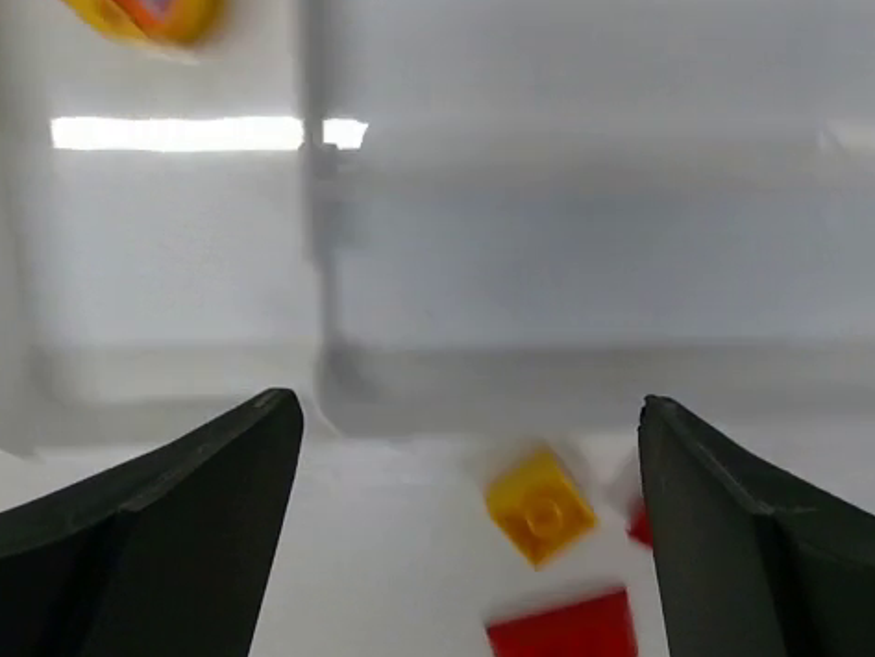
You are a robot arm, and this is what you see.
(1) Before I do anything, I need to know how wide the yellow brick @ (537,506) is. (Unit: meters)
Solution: 0.032 m
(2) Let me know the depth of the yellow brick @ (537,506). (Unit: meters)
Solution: 0.276 m
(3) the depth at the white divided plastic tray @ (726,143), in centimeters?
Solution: 26.1 cm
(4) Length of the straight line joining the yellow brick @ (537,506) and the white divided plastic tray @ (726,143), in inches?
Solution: 5.9 in
